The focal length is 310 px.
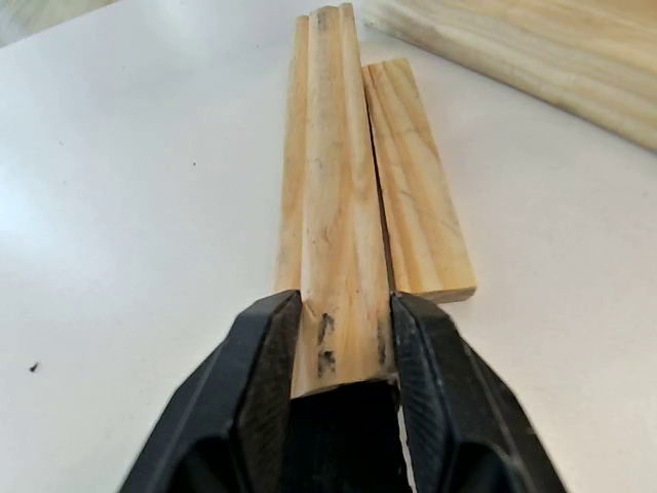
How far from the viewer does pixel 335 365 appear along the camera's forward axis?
0.294ft

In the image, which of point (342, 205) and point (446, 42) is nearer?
point (342, 205)

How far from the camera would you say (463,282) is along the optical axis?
113mm

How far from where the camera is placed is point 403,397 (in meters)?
0.08

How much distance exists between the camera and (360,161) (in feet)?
0.40

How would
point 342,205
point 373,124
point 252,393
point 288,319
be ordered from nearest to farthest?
point 252,393 → point 288,319 → point 342,205 → point 373,124

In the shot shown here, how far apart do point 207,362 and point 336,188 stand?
78 millimetres

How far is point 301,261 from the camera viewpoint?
0.363 ft

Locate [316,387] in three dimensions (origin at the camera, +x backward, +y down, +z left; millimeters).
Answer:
(-88, 33, 6)

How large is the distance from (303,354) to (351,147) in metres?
0.08

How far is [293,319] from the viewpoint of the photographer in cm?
8.7

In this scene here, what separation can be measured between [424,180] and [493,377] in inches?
3.82

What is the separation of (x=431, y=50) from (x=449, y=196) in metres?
0.13

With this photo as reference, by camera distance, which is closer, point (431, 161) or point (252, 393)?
point (252, 393)

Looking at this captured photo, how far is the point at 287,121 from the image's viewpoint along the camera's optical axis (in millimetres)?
149

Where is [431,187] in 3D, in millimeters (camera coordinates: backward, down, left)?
(-134, -36, -40)

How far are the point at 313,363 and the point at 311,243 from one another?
41 mm

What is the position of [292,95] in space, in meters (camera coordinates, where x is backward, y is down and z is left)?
(-0.155, -0.087, 0.023)

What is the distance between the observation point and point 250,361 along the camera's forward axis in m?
0.06

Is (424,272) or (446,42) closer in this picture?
(424,272)

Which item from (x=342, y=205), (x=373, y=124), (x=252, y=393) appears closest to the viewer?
(x=252, y=393)

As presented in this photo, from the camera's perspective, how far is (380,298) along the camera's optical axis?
0.10 metres
